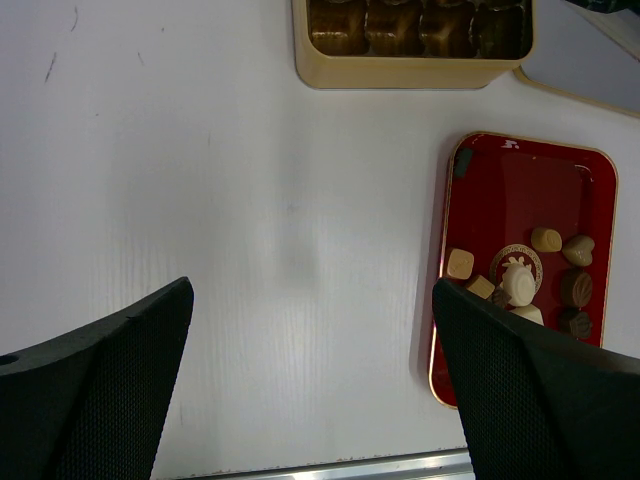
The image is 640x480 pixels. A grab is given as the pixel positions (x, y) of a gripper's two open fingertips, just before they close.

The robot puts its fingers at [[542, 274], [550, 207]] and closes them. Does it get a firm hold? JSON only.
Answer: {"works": true}

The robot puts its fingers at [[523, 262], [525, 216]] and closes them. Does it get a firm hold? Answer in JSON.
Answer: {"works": false, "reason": "misses"}

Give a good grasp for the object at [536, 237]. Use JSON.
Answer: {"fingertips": [[542, 262], [543, 217]]}

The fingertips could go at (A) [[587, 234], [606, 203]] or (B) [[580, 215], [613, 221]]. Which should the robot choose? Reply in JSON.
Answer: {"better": "B", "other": "too_narrow"}

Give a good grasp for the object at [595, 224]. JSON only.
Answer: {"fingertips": [[523, 163], [524, 128]]}

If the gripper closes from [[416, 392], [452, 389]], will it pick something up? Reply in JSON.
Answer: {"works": true}

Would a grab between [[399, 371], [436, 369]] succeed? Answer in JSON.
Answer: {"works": false, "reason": "slips"}

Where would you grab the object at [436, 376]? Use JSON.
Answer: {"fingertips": [[401, 394], [467, 386]]}

